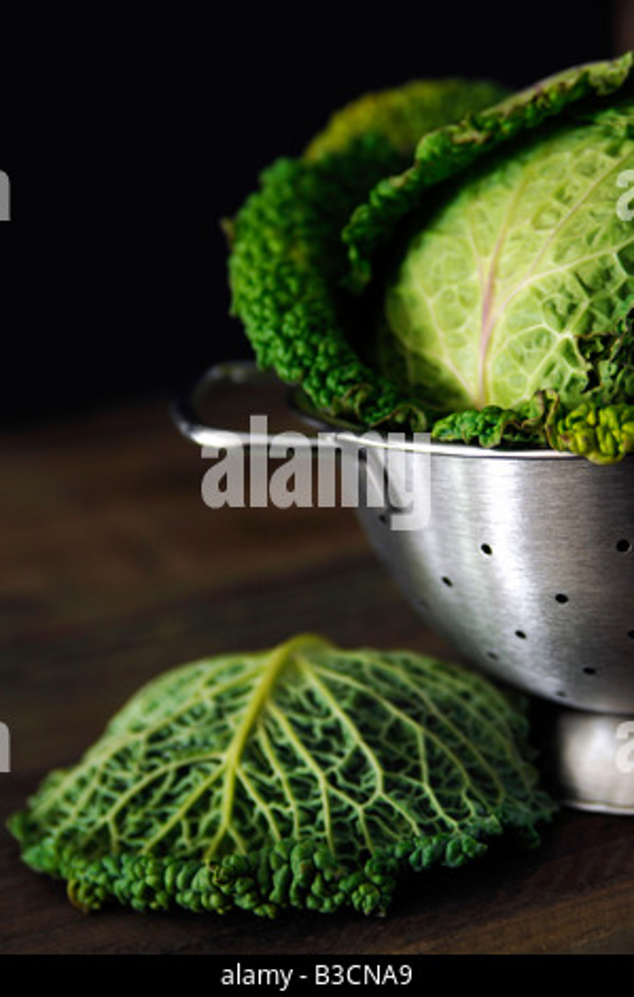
[INFO] distance from camera to the colander handle: 0.69 metres
